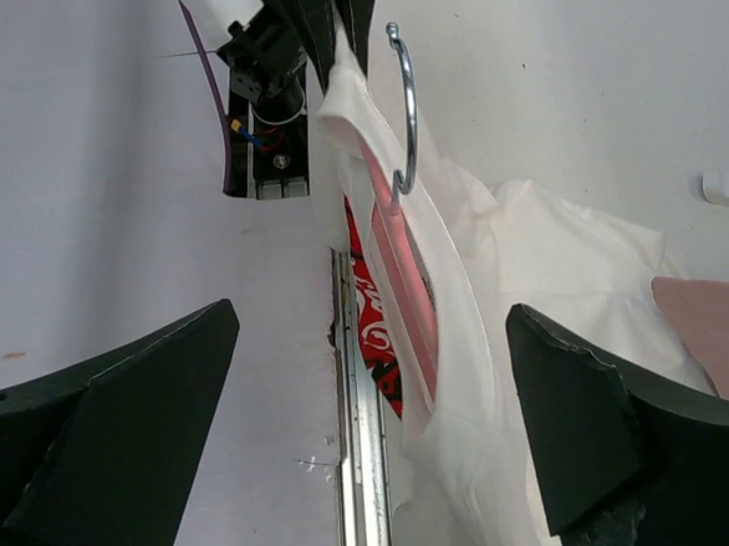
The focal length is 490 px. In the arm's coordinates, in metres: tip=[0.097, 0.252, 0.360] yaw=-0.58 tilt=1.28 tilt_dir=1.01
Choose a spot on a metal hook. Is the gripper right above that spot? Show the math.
Metal hook: at (401, 182)
Where the gripper would land: (400, 409)
Offset right in the picture ≈ 0.008 m
Offset up in the picture ≈ 0.065 m
Picture right, in the arm's axes = (cos(yaw), sin(yaw)) = (cos(-0.58), sin(-0.58)) = (0.836, -0.548)
Picture up, in the arm's axes = (-sin(yaw), cos(yaw)) = (0.548, 0.836)
Move = offset right · picture right + offset up · picture up = 0.008 · (0.836, -0.548) + 0.065 · (0.548, 0.836) = (0.042, 0.050) m
Target = tip + move = (0.097, 0.252) + (0.042, 0.050) = (0.139, 0.302) m
Length of the move = √(0.042² + 0.050²) = 0.065 m
Lined up (within 0.02 m)? 0.065 ≥ 0.02, so no
